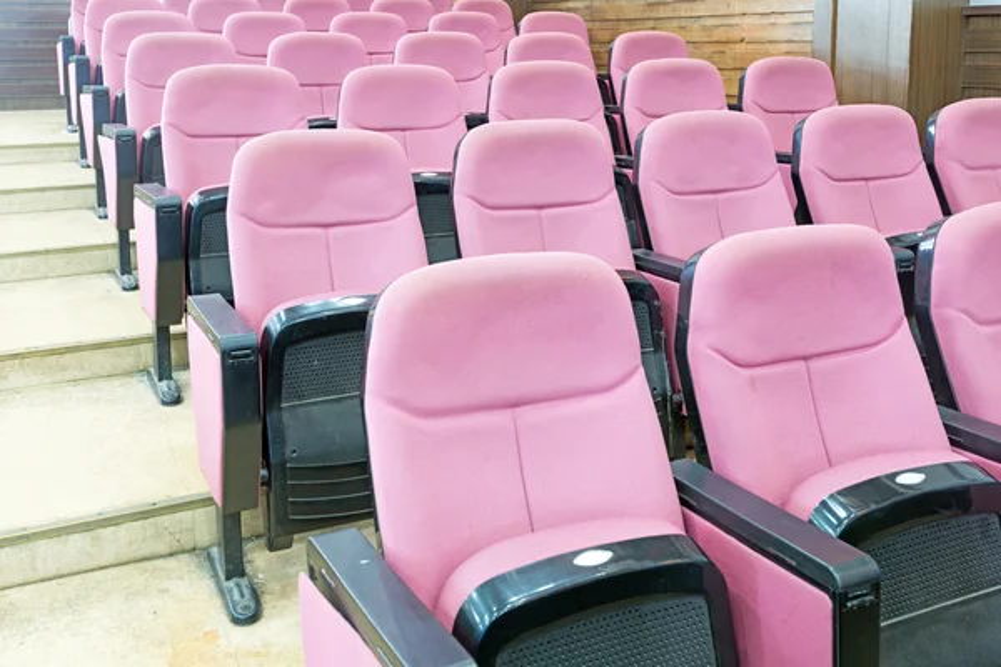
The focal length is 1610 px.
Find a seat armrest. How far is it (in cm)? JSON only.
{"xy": [778, 534], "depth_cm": 255.6}
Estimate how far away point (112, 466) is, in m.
3.815
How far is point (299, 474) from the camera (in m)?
3.397
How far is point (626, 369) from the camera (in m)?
2.825
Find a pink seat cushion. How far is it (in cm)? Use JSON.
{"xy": [539, 552], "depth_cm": 253.7}
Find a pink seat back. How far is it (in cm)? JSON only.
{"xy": [508, 411], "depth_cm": 272.3}
